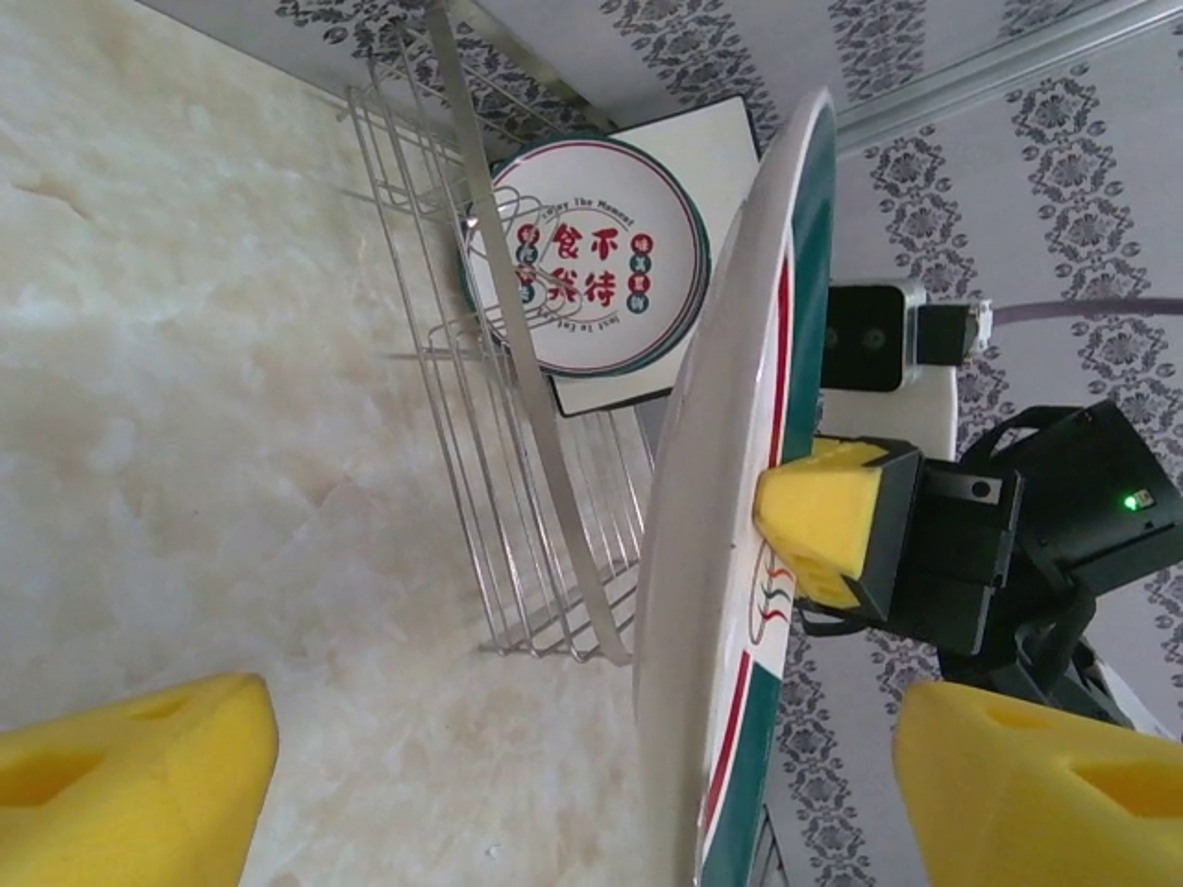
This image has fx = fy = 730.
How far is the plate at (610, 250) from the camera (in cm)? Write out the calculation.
Physical size ≈ 17.6 cm
Edges: (581, 137), (638, 366)
Size in pixels = √((638 - 581)² + (366 - 137)²) = 236 px
Depth = focal length · physical size / size in pixels = 730 · 17.6 / 236 = 54.4 cm
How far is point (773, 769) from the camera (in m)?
0.874
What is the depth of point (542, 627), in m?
0.522
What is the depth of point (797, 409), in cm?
22.0
